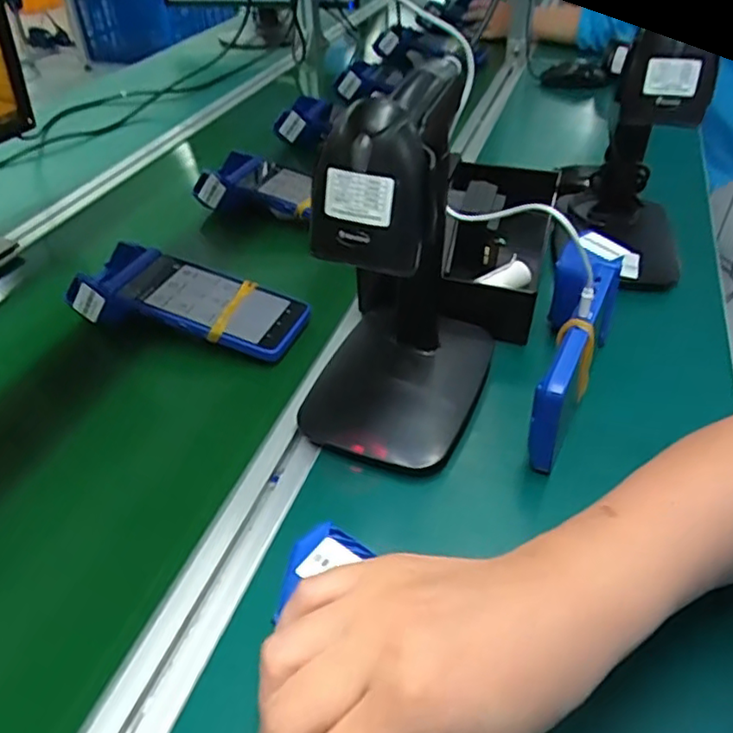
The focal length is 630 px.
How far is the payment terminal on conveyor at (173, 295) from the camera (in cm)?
59.0
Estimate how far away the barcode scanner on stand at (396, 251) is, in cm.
44.2
